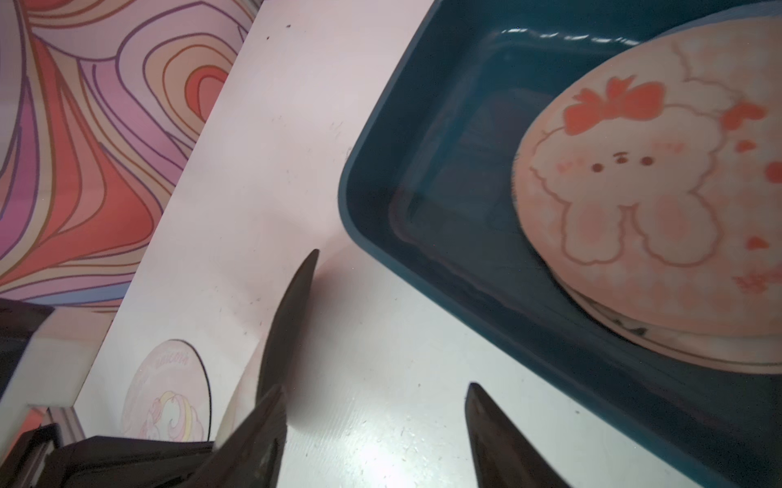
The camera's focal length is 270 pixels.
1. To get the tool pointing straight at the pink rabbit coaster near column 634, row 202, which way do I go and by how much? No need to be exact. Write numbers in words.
Right by one hundred fifty-four millimetres; up by thirty-five millimetres.
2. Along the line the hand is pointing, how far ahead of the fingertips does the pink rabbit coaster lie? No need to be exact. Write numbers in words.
Ninety-seven millimetres.
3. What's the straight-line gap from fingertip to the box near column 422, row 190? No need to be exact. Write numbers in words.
One hundred ninety-four millimetres.
